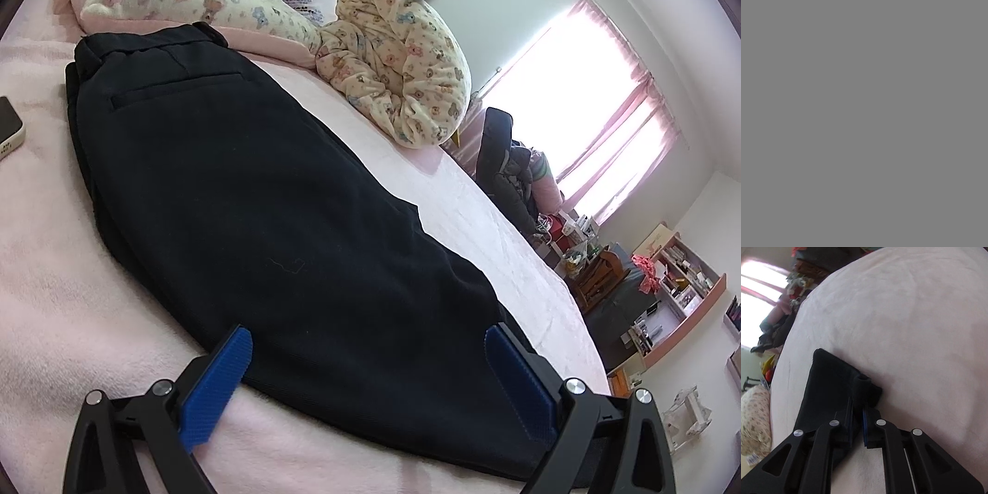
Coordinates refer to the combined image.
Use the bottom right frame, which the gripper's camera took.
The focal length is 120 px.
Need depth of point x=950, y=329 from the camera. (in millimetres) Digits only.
77

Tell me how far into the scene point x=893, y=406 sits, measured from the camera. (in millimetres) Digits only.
95

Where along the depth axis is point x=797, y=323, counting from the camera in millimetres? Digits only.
629

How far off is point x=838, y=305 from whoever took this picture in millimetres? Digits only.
239

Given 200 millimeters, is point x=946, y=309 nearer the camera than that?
yes

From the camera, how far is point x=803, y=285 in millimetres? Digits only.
1261

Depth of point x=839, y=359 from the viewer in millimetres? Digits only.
161

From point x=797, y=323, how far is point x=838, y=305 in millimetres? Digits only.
559

